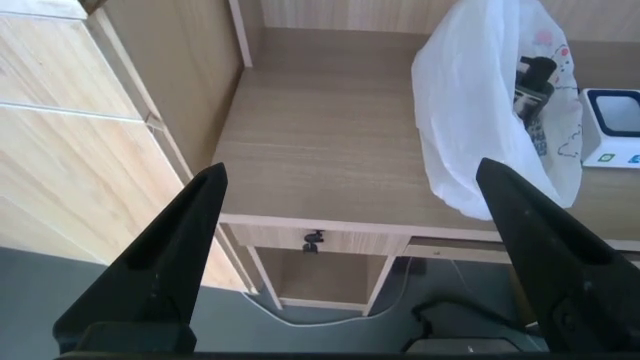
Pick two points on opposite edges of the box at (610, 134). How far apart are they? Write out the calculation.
Actual size ≈ 12.0 cm
Edge pixels: (610, 89), (610, 166)
Size in pixels = 166 − 89 = 77 px
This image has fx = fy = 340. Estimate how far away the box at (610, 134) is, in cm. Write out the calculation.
Depth = focal length × actual size / size in pixels = 340 × 12.0 / 77 = 53.0 cm
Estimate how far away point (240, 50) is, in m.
0.64
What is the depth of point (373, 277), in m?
0.83
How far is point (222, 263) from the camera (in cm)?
84.0
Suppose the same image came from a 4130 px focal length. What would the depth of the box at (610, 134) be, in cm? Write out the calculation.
Depth = focal length × actual size / size in pixels = 4130 × 12.0 / 77 = 643.6 cm
